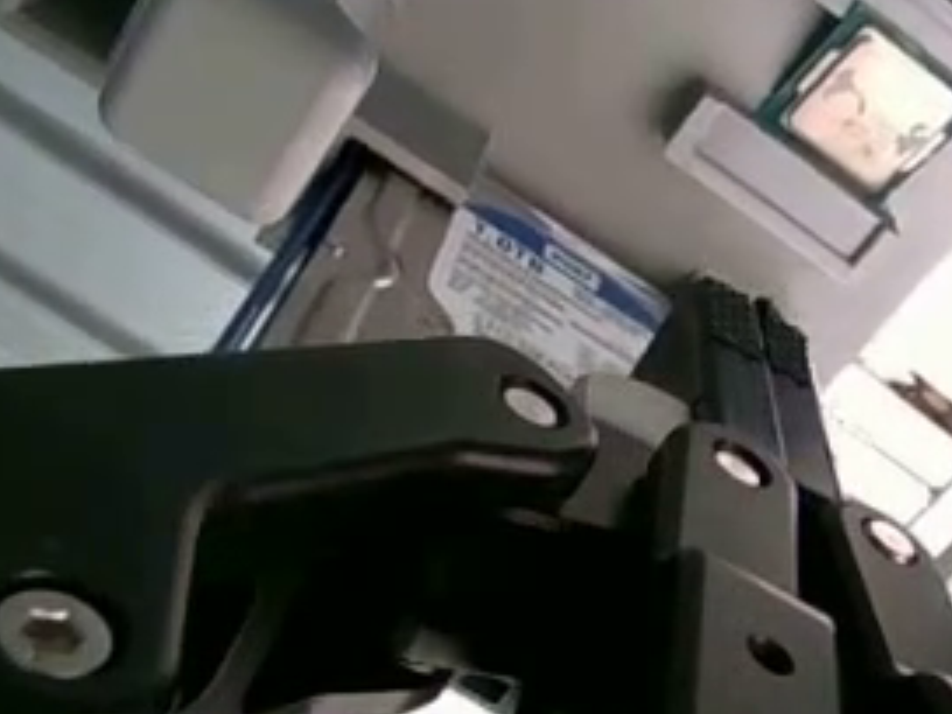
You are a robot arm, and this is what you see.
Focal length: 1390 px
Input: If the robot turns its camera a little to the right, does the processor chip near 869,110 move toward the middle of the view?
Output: yes
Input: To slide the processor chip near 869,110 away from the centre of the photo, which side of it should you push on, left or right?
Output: left
